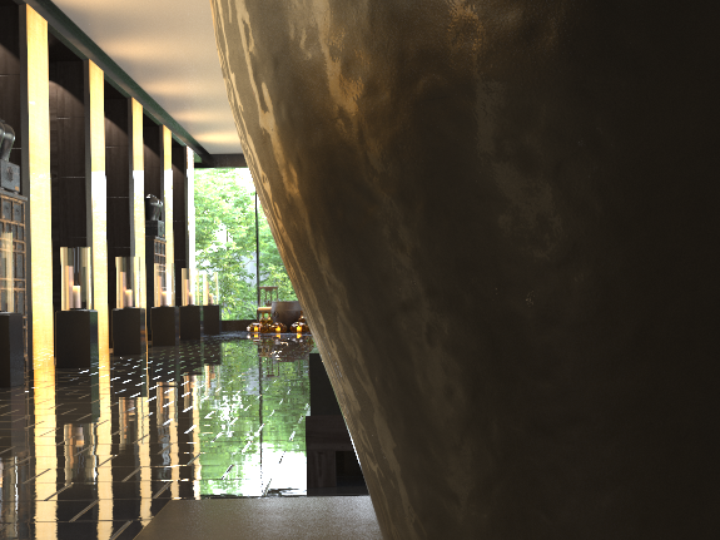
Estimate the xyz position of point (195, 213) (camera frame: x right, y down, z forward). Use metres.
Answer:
(-4.41, -1.51, 29.78)

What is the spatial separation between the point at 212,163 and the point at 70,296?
14.9 m

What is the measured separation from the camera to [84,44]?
15.3 m

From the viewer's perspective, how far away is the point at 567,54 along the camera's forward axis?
0.72ft

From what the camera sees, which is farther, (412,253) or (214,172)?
(214,172)

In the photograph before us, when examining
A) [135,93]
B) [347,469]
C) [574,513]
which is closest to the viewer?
[574,513]

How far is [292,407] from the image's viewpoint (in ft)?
24.3

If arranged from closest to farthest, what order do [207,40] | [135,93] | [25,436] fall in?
[25,436] < [207,40] < [135,93]

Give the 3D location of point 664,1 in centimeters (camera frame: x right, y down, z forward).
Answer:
(6, -5, 21)

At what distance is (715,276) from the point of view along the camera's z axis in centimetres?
22

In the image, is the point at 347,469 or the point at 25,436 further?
the point at 25,436

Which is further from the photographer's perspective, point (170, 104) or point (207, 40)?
point (170, 104)

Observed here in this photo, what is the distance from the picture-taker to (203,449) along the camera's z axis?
5.41 metres

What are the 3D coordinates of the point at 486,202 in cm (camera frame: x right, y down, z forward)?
(3, -1, 24)

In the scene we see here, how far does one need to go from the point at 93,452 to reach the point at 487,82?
5382 millimetres

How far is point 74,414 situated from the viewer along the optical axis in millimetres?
7302

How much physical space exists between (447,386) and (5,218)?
11.9m

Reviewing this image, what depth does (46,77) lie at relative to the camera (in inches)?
529

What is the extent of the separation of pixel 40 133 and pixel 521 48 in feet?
44.3

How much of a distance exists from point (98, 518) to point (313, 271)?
3.62 meters

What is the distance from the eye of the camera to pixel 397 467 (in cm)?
30

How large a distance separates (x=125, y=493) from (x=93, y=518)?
1.59ft

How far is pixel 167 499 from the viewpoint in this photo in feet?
13.3
